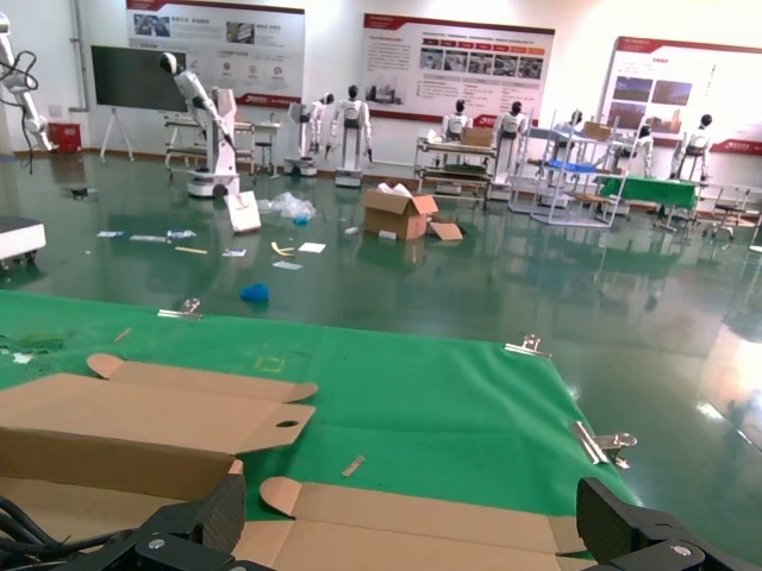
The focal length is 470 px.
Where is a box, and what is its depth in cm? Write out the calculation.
Position in the image: (400, 214)
Endpoints: (364, 212), (427, 218)
Size in the image = √((427 - 364)² + (218 - 212)²) = 63 px
Actual size ≈ 59.9 cm
Distance = focal length · actual size / size in the image = 470 · 59.9 / 63 = 446.9 cm
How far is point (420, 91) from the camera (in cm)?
629.0
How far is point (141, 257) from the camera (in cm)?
325.6
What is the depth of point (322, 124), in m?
6.499
